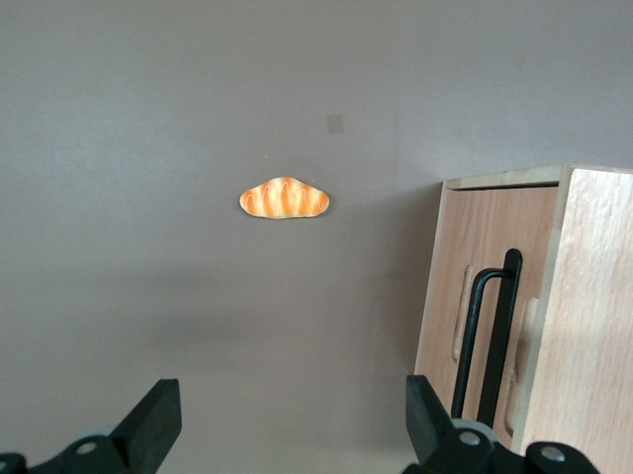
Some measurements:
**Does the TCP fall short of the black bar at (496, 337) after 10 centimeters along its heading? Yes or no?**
yes

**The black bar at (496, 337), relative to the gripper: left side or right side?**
right

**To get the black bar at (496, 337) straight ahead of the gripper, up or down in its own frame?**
down

